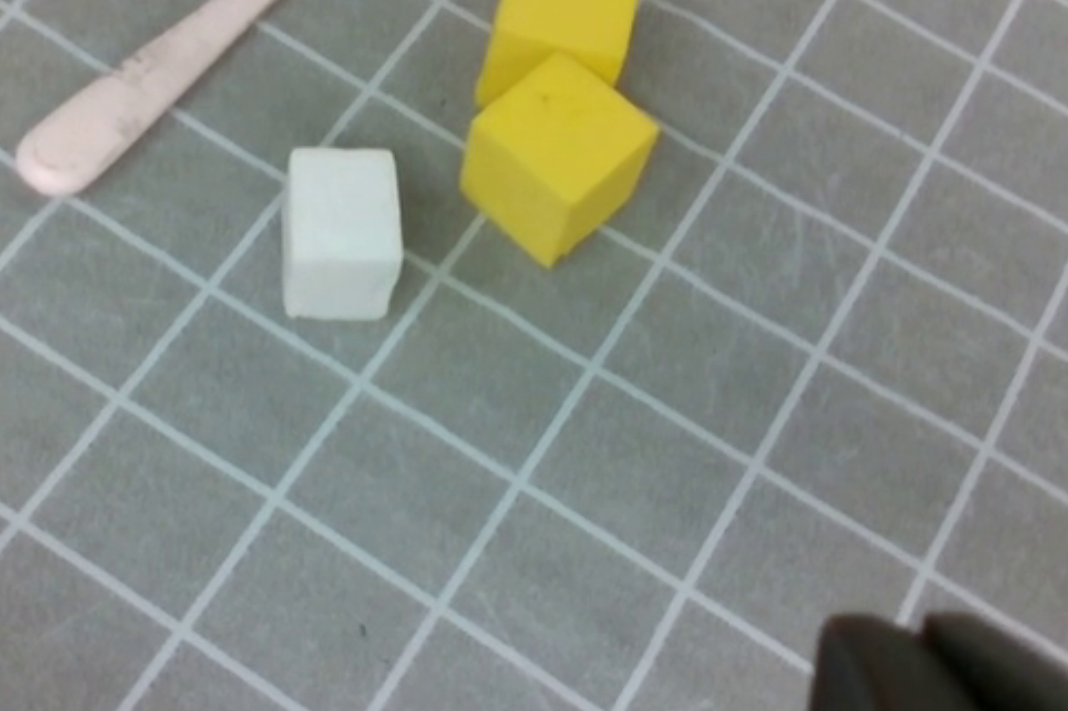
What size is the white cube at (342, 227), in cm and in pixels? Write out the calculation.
Physical size ≈ 4.6 cm
Opposite edges: (342, 149), (342, 320)
Size in the image = 320 - 149 = 171 px
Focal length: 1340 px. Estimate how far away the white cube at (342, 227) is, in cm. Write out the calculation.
Depth = focal length · physical size / size in the image = 1340 · 4.6 / 171 = 36.0 cm
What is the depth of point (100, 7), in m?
0.40
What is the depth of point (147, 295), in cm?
36.1
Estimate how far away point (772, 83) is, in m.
0.41
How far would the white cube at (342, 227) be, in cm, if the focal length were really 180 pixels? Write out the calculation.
Depth = focal length · physical size / size in the image = 180 · 4.6 / 171 = 4.8 cm
